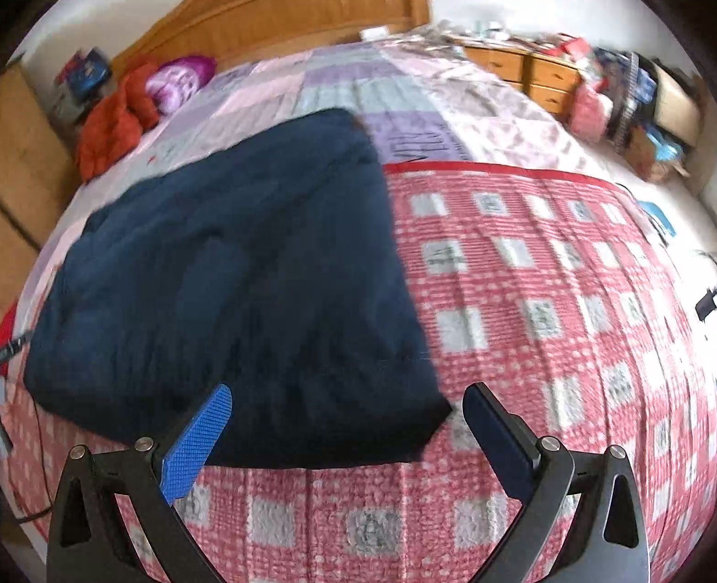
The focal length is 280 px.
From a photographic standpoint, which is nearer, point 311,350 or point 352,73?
point 311,350

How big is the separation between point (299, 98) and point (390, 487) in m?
0.799

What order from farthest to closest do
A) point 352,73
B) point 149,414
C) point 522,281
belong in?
point 352,73 → point 522,281 → point 149,414

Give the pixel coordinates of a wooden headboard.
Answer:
(277, 22)

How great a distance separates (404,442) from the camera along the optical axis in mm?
166

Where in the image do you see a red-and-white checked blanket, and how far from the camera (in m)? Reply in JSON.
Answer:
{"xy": [562, 286], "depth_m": 0.227}

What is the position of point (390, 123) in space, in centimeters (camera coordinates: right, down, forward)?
(5.9, -30.6, 44.1)

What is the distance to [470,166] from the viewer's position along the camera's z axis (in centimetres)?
34.6

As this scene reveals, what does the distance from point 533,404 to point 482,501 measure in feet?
0.275

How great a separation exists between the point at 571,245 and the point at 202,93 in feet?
5.239

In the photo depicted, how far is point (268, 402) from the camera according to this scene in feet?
0.575

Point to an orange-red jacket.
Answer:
[116,122]

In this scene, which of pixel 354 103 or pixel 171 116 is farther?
pixel 171 116

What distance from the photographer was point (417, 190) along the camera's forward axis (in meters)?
0.323

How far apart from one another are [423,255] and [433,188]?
0.112 meters

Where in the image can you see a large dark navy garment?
[240, 286]

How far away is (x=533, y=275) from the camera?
9.37 inches

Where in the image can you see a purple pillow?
(175, 81)

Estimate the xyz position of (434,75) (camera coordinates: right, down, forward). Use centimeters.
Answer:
(22.9, -63.8, 62.2)

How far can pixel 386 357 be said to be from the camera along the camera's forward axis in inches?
7.23

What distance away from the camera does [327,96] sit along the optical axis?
0.570 meters

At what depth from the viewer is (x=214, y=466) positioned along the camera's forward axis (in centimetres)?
17.8
